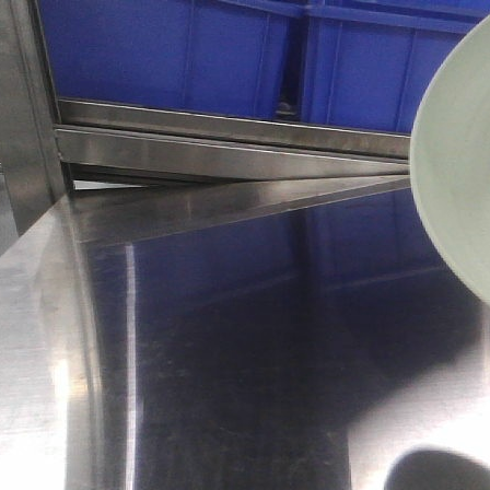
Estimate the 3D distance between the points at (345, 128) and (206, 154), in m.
0.194
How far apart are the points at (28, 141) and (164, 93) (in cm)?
20.1
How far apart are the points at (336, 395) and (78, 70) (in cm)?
62.8
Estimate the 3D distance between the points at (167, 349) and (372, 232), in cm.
51.9
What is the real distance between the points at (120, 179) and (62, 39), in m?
0.191
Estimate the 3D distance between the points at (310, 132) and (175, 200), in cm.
19.7
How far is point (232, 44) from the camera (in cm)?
74.8
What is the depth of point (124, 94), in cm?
74.3
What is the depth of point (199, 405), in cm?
29.0
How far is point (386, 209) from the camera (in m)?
0.803
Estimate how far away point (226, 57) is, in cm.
75.1
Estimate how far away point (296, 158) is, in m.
0.695
